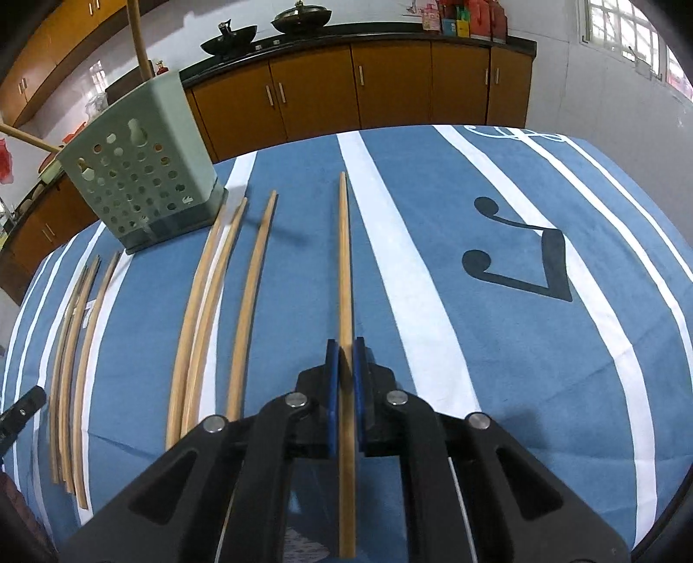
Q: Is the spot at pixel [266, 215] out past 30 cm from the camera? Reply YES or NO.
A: NO
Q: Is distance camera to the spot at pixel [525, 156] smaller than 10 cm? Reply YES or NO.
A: NO
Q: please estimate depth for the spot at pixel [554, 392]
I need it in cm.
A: ~10.1 cm
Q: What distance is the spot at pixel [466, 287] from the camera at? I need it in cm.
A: ~14.9 cm
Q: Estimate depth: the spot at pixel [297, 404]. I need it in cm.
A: ~7.4 cm
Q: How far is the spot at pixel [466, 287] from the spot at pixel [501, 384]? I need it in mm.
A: ~62 mm
